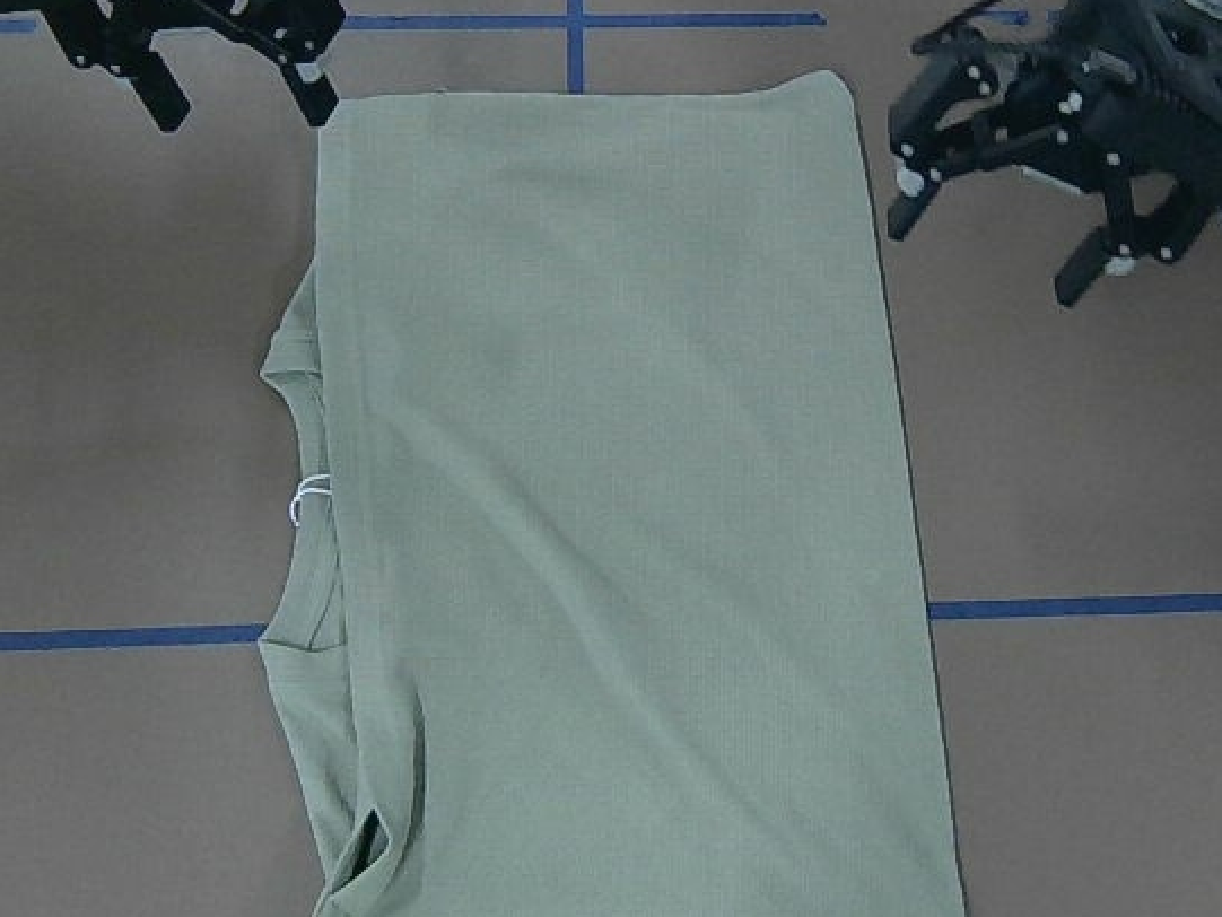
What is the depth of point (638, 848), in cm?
77.8
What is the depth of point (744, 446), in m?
0.862
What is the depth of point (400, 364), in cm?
87.9
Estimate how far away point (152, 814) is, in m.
0.784
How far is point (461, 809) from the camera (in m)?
0.784
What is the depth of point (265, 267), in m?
0.917
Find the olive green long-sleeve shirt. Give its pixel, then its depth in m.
(599, 617), 0.814 m
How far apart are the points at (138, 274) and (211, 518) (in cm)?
16.6
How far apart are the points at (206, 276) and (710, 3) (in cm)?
36.3
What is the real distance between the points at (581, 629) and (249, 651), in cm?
17.5
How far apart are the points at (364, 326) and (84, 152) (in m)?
0.218
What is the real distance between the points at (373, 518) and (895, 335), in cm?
31.6
